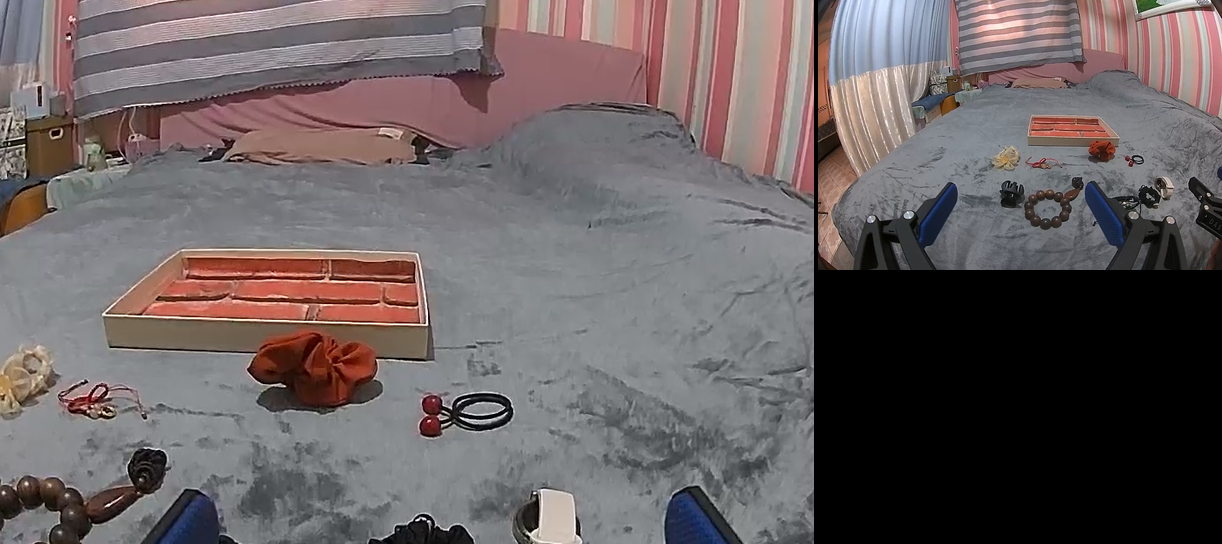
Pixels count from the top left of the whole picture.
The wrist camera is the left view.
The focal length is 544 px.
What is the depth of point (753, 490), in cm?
35.0
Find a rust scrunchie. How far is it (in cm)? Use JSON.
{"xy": [315, 368], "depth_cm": 40.0}
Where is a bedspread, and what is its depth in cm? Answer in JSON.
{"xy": [788, 399], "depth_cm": 42.2}
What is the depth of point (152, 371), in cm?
44.7
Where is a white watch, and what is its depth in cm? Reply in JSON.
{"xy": [552, 540], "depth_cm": 27.4}
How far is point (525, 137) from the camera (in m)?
1.731
